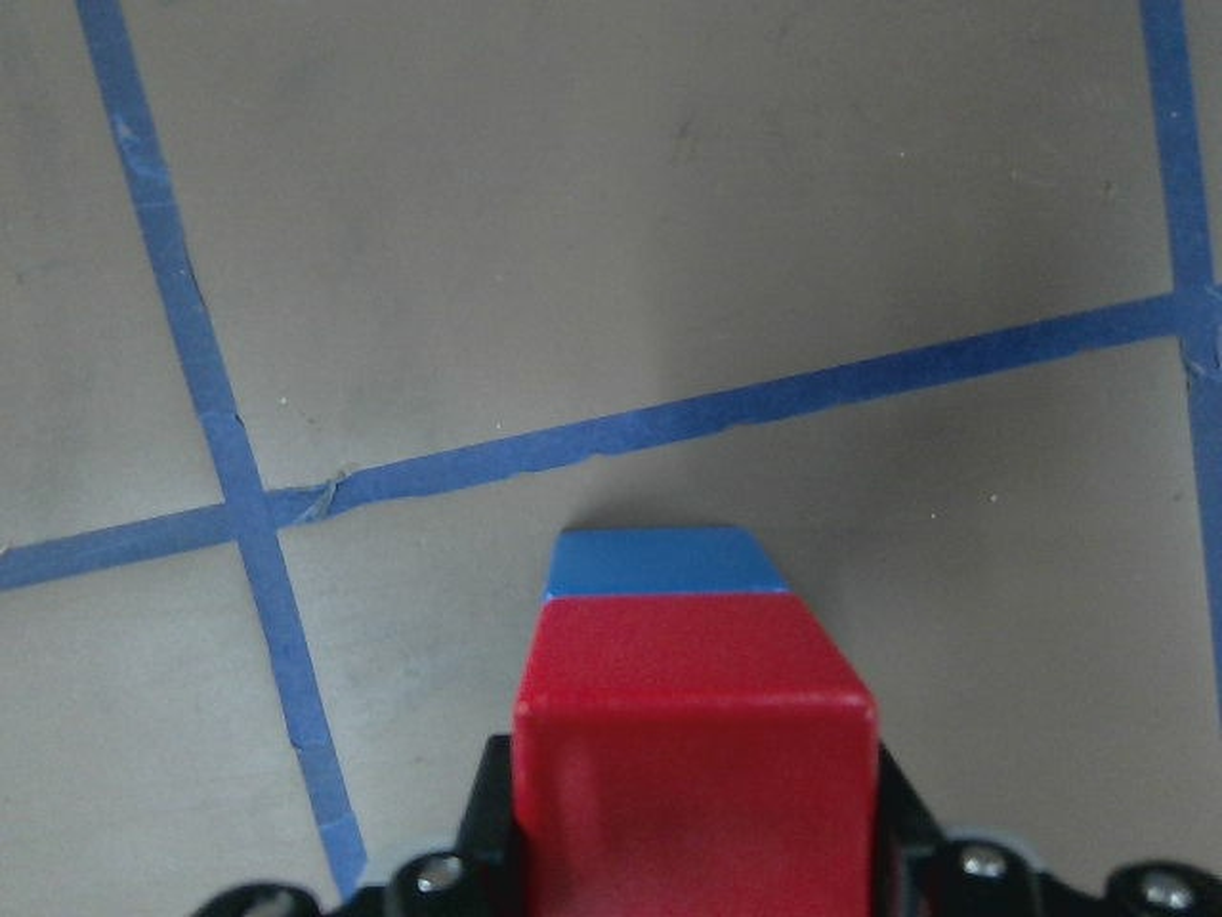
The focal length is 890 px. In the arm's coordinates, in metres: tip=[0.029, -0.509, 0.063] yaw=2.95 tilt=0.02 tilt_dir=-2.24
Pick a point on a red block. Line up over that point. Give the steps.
Red block: pixel (697, 767)
Where the gripper would land: (680, 778)
Gap right in the image ~ 0.000 m
Gap up in the image ~ 0.018 m
Image right, in the arm's axes = (cos(yaw), sin(yaw)) = (cos(2.95), sin(2.95)) = (-0.982, 0.190)
Image up, in the arm's axes = (-sin(yaw), cos(yaw)) = (-0.190, -0.982)
Move = gap right * image right + gap up * image up = 0.000 * (-0.982, 0.190) + 0.018 * (-0.190, -0.982) = (-0.003, -0.018) m
New position = tip + move = (0.029, -0.509) + (-0.003, -0.018) = (0.026, -0.527) m
Distance to move = sqrt((-0.003)**2 + (-0.018)**2) = 0.018 m
Lined up before moving (within 0.02 m)? 0.018 < 0.02, so yes
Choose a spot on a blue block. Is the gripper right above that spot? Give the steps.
Blue block: pixel (663, 562)
Where the gripper would land: (680, 778)
Gap right in the image ~ -0.001 m
Gap up in the image ~ 0.032 m
Image right, in the arm's axes = (cos(yaw), sin(yaw)) = (cos(2.95), sin(2.95)) = (-0.982, 0.190)
Image up, in the arm's axes = (-sin(yaw), cos(yaw)) = (-0.190, -0.982)
Move = gap right * image right + gap up * image up = -0.001 * (-0.982, 0.190) + 0.032 * (-0.190, -0.982) = (-0.005, -0.032) m
New position = tip + move = (0.029, -0.509) + (-0.005, -0.032) = (0.024, -0.541) m
Distance to move = sqrt((-0.005)**2 + (-0.032)**2) = 0.032 m
Lined up (within 0.02 m)? 0.032 >= 0.02, so no
